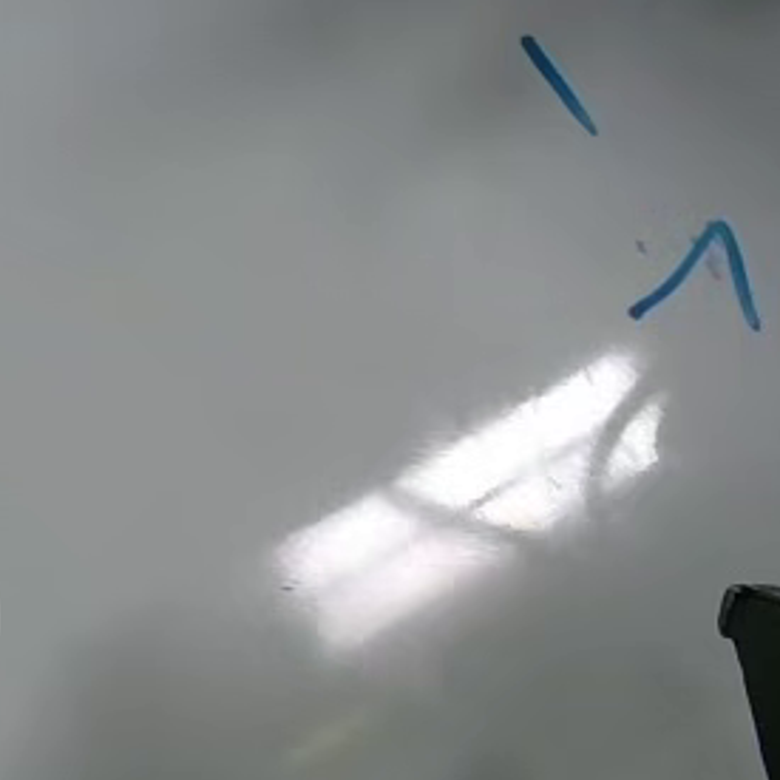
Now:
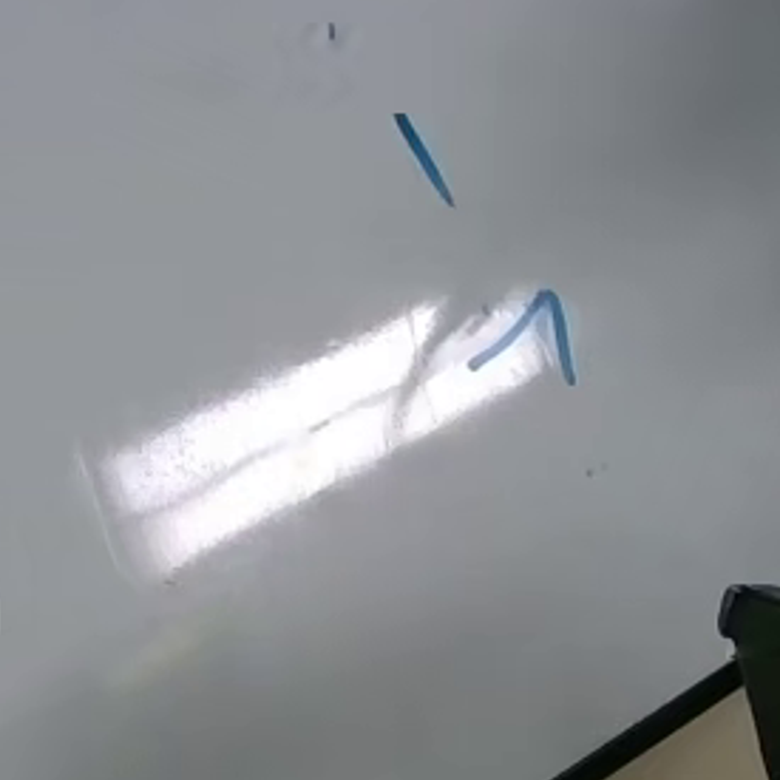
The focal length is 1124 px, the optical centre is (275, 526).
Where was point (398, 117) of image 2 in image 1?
[525, 41]
